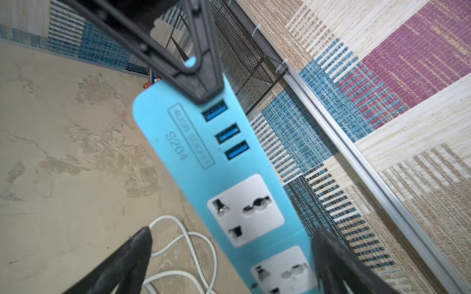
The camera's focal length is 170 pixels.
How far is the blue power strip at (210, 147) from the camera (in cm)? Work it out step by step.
Actual size ≈ 9.7 cm
Edge pixels: (173, 87), (277, 254)
Size in the image = √((277 - 173)² + (254 - 87)²) = 197 px
Depth = focal length × actual size / size in the image = 170 × 9.7 / 197 = 8.4 cm
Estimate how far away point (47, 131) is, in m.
0.34
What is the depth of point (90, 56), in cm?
56.1
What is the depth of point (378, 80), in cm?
35.0
